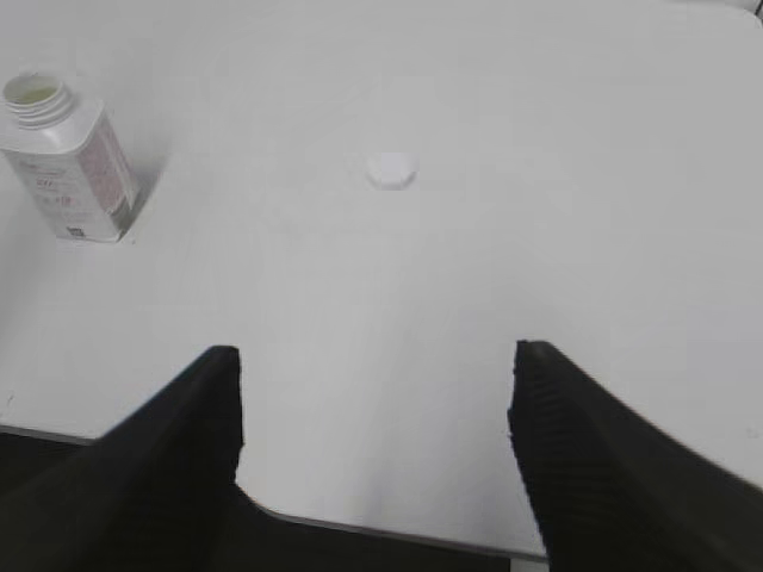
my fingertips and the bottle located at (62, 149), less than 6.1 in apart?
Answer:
no
